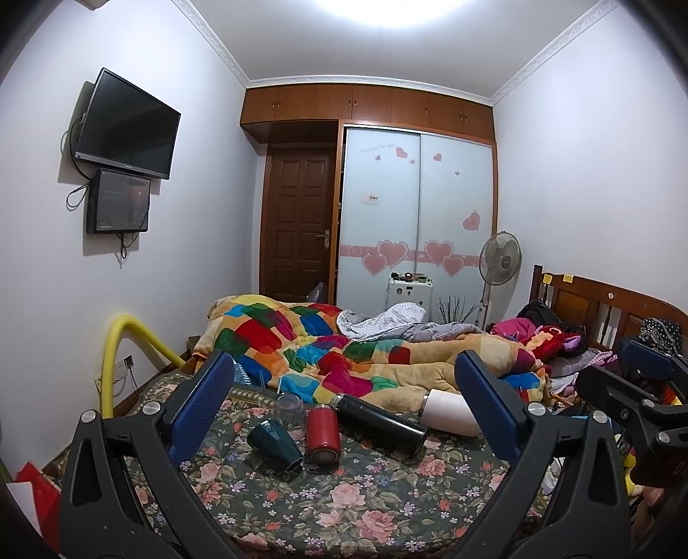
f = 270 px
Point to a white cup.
449,413

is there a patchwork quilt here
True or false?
true

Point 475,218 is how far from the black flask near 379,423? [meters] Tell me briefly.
2.365 m

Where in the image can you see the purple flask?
I can't spot any purple flask.

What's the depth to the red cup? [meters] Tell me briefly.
0.409 m, roughly.

